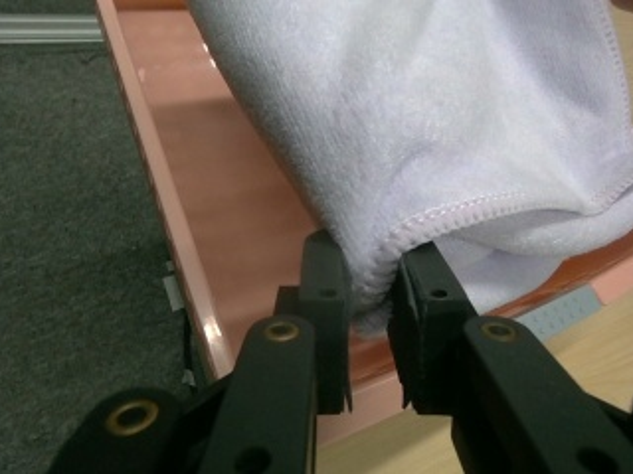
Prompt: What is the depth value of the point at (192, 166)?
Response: Close to 9.1 inches.

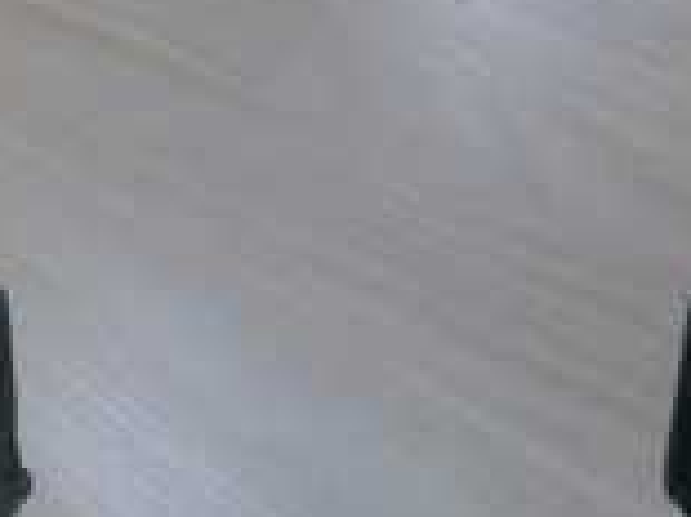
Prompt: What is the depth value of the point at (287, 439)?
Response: Close to 6.3 inches.

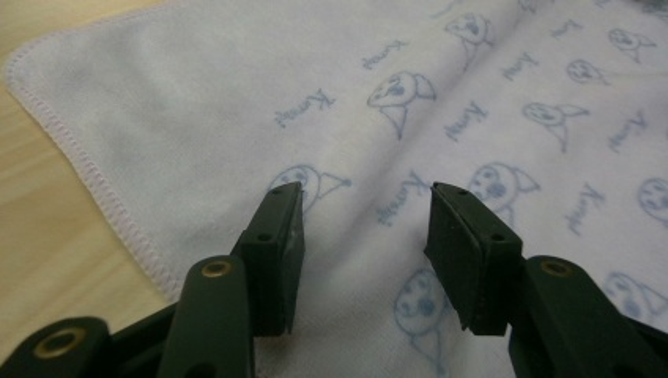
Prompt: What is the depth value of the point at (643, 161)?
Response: Close to 6.0 inches.

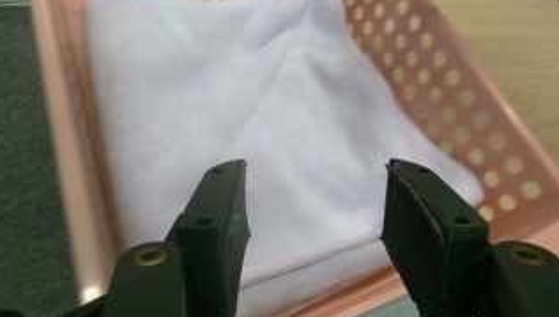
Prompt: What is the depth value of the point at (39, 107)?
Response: Close to 35.2 inches.

